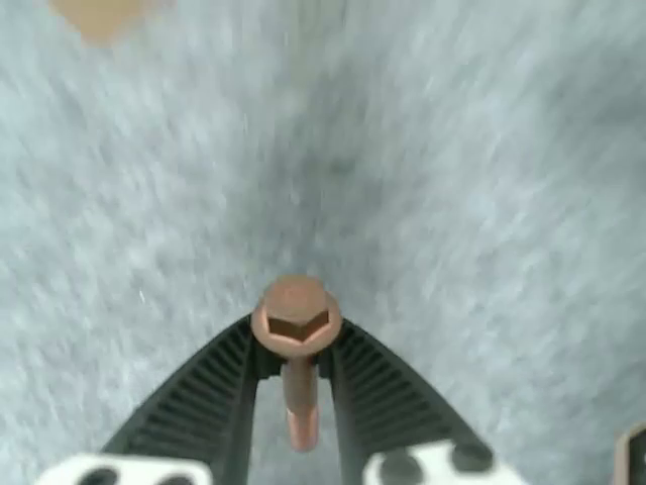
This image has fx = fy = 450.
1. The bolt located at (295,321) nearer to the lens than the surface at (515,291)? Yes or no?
Yes
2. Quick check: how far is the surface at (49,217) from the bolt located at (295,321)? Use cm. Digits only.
15.3
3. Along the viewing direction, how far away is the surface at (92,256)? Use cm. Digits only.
19.7
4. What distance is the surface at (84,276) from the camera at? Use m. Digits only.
0.196
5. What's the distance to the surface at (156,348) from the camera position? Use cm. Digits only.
19.6
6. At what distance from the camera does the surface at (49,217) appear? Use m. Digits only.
0.196
